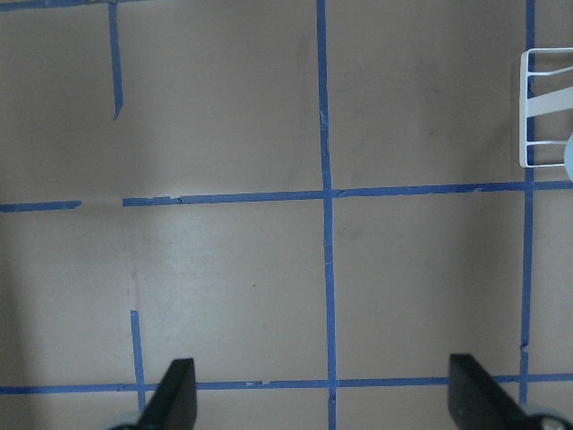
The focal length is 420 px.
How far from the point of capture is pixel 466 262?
0.504 meters

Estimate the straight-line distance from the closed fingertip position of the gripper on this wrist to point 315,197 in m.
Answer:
0.352

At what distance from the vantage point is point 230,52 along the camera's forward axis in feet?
1.596

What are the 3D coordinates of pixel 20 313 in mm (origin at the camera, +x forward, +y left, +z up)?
(533, 345, -127)

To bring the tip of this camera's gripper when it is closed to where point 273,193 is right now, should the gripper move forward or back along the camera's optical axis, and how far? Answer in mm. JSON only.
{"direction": "forward", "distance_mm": 343}

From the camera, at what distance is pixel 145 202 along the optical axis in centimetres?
51.0

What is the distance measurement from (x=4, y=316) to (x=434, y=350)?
54.9 centimetres

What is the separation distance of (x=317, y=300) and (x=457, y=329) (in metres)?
0.176

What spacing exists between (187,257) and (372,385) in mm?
283

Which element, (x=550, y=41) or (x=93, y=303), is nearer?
(x=550, y=41)

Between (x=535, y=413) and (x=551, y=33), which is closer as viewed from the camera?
(x=551, y=33)

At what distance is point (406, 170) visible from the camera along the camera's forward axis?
0.495m

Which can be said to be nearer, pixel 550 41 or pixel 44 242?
pixel 550 41

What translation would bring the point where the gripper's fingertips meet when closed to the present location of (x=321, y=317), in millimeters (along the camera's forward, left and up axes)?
(358, -30, -70)

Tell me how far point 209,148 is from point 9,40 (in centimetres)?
27.2

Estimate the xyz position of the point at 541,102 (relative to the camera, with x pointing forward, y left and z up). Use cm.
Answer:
(44.0, -26.8, 11.9)

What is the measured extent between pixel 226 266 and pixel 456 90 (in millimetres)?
342

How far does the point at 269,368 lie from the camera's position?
528mm

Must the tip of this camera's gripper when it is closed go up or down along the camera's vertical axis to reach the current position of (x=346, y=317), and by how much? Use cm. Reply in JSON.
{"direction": "down", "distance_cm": 7.0}

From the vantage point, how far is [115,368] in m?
0.536

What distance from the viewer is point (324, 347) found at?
523mm

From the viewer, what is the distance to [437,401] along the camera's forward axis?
0.525m

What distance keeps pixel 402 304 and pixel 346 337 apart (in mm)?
80

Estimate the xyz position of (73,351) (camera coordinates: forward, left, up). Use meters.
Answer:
(0.536, 0.277, -0.176)

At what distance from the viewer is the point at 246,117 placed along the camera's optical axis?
494mm
